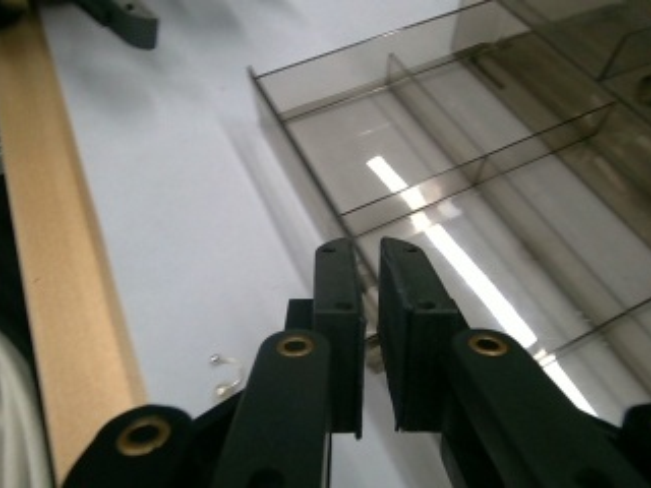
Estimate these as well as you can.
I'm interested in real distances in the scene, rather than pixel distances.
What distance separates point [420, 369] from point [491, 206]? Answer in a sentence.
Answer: As the crow flies, point [420, 369] to point [491, 206] is 12.2 centimeters.
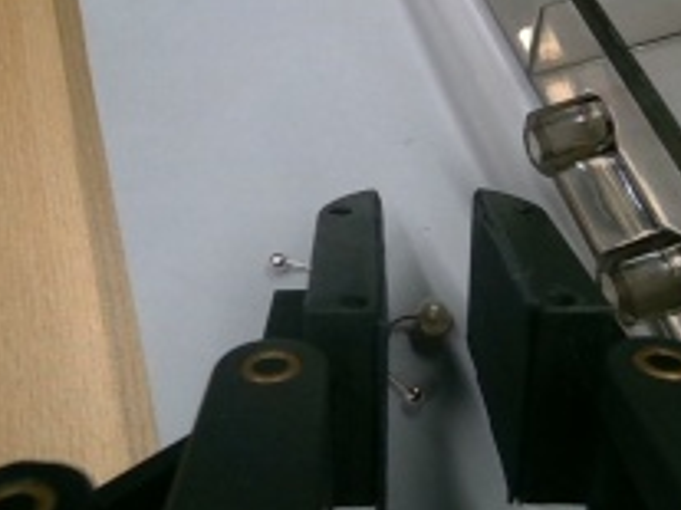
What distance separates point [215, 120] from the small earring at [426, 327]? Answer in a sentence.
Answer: As the crow flies, point [215, 120] to the small earring at [426, 327] is 5.5 centimeters.
